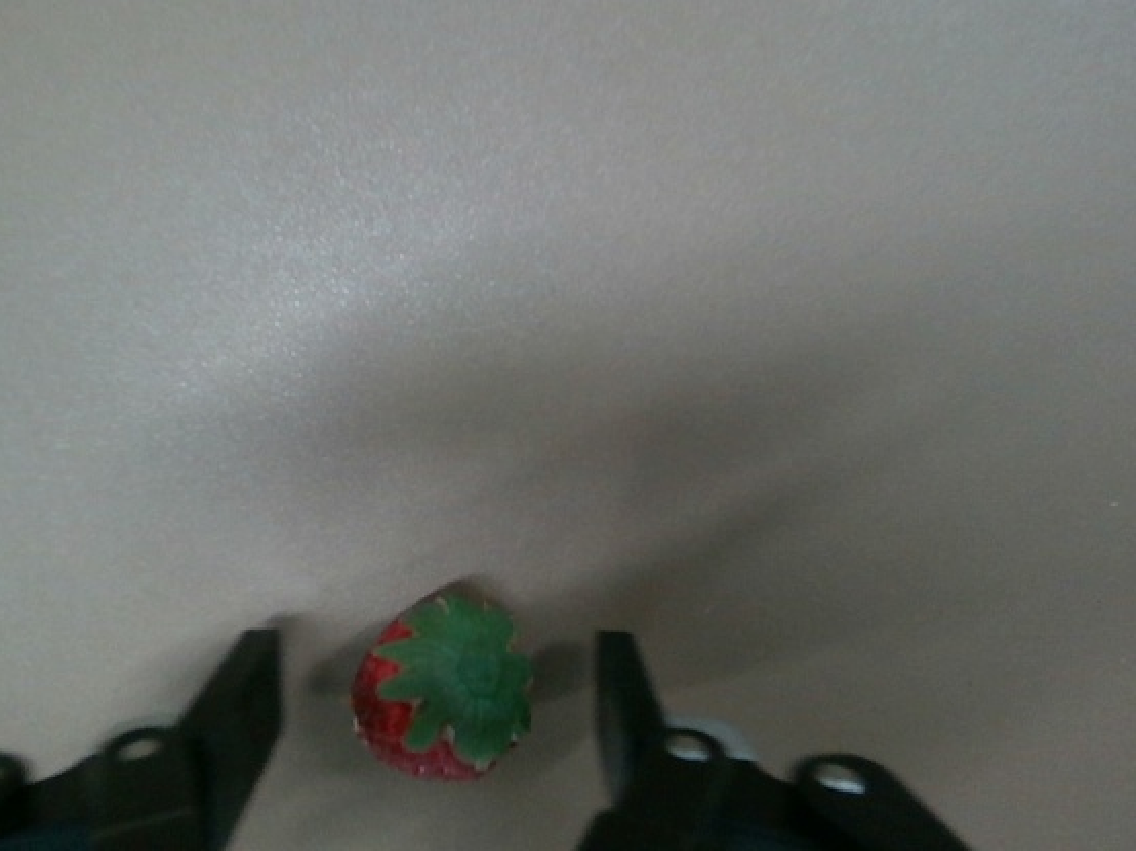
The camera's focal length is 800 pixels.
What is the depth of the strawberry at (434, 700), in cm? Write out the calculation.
True size ~ 3.4 cm
Edges: (376, 756), (513, 626)
Size in pixels = sqrt((513 - 376)**2 + (756 - 626)**2) = 189 px
Depth = focal length * true size / size in pixels = 800 * 3.4 / 189 = 14.4 cm
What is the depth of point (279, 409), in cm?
15.9
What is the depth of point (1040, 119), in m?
0.157
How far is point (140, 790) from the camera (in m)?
0.103
